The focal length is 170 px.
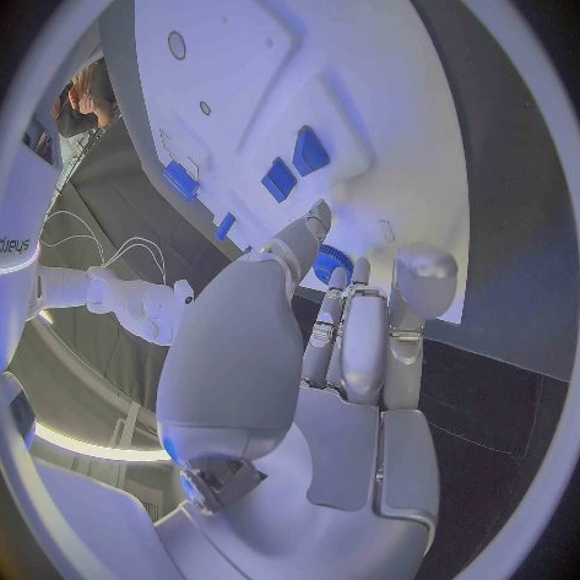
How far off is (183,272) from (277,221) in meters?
1.186

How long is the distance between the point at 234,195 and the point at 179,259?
1181 mm

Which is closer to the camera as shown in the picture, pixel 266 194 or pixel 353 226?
pixel 353 226

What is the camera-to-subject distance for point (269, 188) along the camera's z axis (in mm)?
117

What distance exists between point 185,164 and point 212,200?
8.6cm

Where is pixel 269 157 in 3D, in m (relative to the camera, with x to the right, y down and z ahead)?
(-0.017, -0.085, 0.117)

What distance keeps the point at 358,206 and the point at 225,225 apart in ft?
0.648

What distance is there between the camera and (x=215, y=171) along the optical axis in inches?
7.27

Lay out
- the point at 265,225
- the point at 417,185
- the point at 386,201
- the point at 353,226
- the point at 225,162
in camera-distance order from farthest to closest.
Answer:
the point at 265,225 → the point at 225,162 → the point at 353,226 → the point at 386,201 → the point at 417,185

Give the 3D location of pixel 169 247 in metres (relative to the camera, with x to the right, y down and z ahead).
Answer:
(-0.921, -0.264, 1.069)

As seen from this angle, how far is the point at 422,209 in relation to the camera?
7.9 centimetres

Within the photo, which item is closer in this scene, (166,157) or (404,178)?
(404,178)

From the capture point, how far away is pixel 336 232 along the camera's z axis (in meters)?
0.147

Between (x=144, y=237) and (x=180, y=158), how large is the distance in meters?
1.257

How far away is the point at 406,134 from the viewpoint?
2.17 inches

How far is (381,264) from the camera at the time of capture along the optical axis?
0.462 feet

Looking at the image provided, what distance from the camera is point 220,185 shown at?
209 millimetres

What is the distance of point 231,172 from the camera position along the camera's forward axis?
168 millimetres

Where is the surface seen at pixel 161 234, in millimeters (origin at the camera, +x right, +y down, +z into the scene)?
(-996, -342, 1037)

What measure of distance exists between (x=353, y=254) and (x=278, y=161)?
9.8 cm

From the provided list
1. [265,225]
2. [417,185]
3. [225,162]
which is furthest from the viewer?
[265,225]

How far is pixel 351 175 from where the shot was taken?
0.294 feet
